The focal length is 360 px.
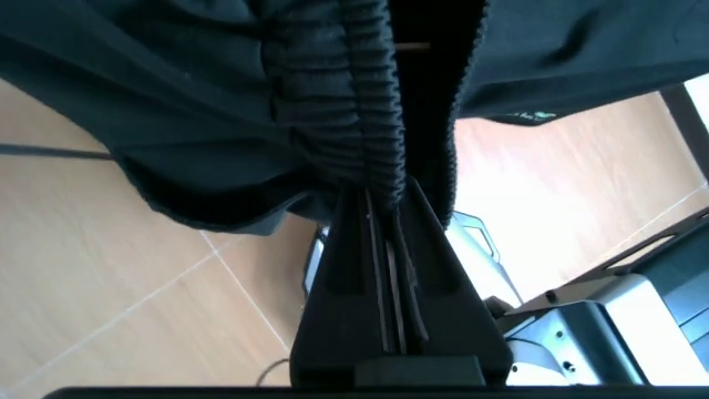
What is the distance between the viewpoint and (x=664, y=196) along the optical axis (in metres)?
1.337

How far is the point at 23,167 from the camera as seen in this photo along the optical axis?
3.802 feet

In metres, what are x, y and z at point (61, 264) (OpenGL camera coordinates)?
(-0.952, -0.213, -1.178)

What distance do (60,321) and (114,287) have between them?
0.210 metres

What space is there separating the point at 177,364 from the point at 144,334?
0.152 meters

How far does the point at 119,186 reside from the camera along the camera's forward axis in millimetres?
1180

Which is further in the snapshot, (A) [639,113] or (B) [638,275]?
(A) [639,113]

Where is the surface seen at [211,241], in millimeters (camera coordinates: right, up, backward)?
(-468, -138, -1212)

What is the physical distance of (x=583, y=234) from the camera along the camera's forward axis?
1.324 meters

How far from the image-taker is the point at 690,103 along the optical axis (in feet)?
4.067

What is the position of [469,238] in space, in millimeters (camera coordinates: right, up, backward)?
(338, -111, -1023)

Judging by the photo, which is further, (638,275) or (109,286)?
(109,286)

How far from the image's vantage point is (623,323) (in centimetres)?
33.9

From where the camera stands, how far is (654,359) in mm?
341

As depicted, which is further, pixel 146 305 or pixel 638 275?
pixel 146 305

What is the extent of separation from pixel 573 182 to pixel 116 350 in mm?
1712

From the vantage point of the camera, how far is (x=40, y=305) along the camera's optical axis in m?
1.180

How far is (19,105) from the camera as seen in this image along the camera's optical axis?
3.768 feet

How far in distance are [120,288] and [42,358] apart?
0.344 meters

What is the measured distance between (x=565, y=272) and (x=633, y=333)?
1.127 m

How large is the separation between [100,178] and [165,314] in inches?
19.59
